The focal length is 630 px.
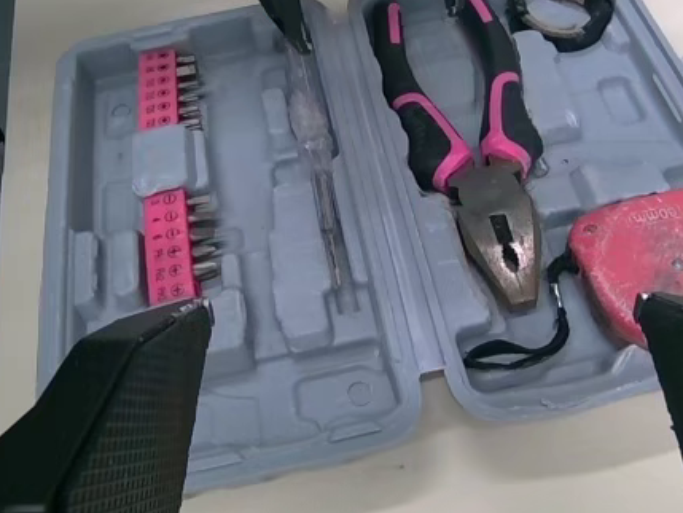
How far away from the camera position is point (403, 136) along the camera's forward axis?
0.780ft

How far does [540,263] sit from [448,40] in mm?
118

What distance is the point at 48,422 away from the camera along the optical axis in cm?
6.3

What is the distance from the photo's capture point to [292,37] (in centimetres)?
20.2

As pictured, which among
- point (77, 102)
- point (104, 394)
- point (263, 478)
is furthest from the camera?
point (77, 102)

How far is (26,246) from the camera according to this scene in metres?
0.26

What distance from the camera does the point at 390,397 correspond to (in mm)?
206

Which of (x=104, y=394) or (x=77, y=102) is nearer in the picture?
(x=104, y=394)

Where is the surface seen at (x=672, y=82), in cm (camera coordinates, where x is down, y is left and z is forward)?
(-6.8, -12.8, 23.8)

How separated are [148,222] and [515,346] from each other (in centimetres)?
13.5

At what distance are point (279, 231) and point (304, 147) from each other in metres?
0.04

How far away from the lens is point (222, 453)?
20.2 cm

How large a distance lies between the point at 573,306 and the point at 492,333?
30 millimetres

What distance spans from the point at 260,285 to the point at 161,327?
0.462ft

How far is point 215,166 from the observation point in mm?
252

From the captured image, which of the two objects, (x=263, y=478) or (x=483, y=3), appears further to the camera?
(x=483, y=3)

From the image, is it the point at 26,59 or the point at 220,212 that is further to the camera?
the point at 26,59

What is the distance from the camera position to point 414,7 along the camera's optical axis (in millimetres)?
276

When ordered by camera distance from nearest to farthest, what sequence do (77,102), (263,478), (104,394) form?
(104,394), (263,478), (77,102)

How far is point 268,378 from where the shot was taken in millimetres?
214

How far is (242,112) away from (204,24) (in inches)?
1.68

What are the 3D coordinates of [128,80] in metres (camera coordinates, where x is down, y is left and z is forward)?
(-0.077, 0.094, 0.278)

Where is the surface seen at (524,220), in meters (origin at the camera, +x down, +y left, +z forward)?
(-0.012, -0.062, 0.211)
